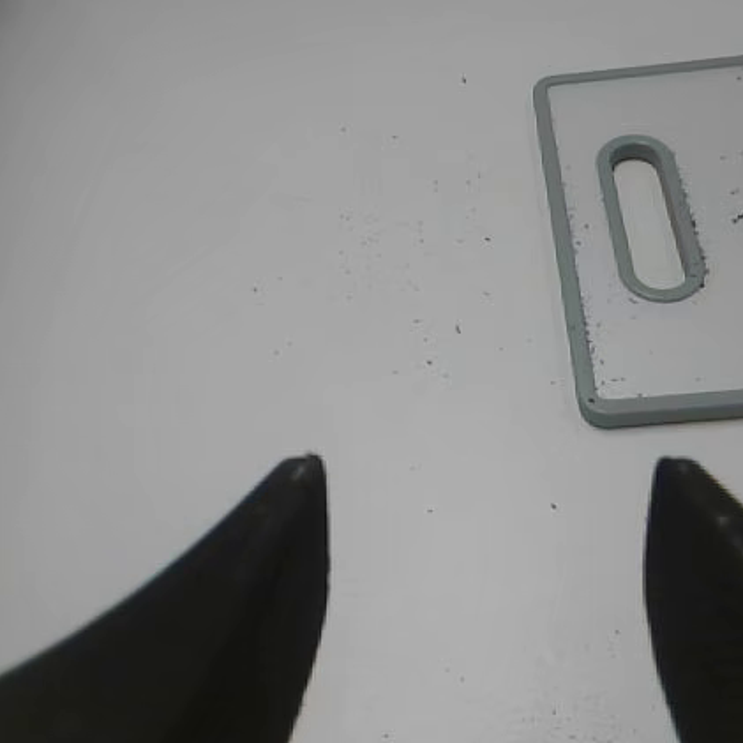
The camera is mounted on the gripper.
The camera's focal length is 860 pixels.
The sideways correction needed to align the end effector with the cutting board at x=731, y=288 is twelve centimetres to the right.
